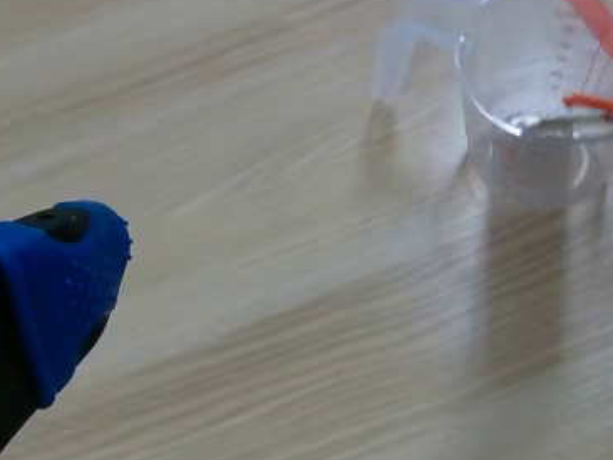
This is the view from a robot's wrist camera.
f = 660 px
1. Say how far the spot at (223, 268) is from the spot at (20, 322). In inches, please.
10.3 inches
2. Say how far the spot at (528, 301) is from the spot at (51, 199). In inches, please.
10.6 inches
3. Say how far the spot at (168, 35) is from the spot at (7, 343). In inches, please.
14.7 inches
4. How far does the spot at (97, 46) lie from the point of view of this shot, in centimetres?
43.3 centimetres
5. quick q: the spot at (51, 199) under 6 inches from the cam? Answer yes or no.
no
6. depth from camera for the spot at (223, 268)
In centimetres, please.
35.0 centimetres
